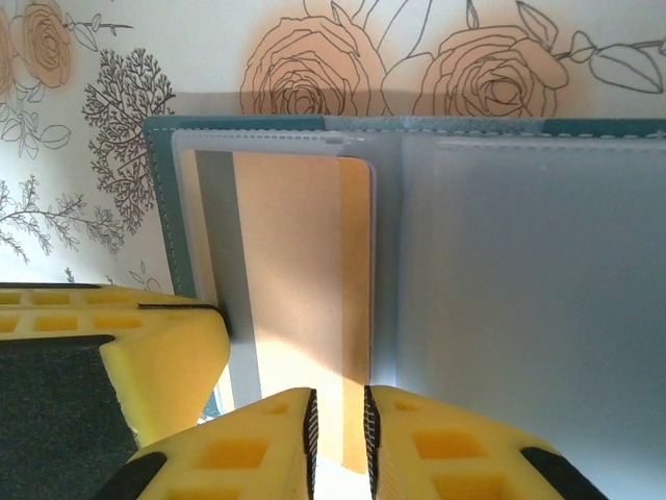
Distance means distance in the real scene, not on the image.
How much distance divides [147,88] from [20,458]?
0.098m

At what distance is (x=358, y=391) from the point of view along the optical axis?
0.101 metres

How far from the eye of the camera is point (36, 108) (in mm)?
151

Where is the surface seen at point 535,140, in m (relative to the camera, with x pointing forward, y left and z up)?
(0.066, -0.033, 0.018)

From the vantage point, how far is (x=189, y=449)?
0.064 metres

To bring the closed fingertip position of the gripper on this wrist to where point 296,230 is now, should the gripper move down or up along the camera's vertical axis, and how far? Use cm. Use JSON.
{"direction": "up", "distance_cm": 4.0}

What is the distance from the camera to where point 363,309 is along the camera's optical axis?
9.2 cm

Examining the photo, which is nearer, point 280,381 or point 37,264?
point 280,381

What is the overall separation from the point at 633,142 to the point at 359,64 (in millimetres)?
54

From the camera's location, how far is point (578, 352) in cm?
7.2

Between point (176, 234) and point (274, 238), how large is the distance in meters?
0.045

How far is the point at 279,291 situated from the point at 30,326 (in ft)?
0.178

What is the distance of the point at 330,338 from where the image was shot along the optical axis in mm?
99

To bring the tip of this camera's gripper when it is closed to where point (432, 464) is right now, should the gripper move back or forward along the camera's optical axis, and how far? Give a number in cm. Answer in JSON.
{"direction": "back", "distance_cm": 3.5}

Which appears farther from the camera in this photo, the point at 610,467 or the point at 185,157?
the point at 185,157

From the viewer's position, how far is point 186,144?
10.2cm

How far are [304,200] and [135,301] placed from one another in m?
0.058

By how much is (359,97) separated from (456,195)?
0.034 meters

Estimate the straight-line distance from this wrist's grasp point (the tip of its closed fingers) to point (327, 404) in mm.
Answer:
17

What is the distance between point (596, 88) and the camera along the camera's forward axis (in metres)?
0.070

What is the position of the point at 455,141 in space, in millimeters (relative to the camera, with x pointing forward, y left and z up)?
(71, -21, 19)

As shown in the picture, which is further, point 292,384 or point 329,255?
point 292,384

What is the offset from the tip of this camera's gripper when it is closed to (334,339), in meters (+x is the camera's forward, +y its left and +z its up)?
(0.005, 0.002, 0.014)

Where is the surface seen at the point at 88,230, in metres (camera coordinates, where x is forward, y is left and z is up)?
(0.157, 0.096, 0.007)

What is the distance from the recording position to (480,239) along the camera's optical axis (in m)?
0.074

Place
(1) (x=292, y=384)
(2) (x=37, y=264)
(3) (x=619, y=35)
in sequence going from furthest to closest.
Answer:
(2) (x=37, y=264), (1) (x=292, y=384), (3) (x=619, y=35)

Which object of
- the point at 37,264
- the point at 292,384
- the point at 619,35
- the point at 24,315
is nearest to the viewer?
the point at 619,35
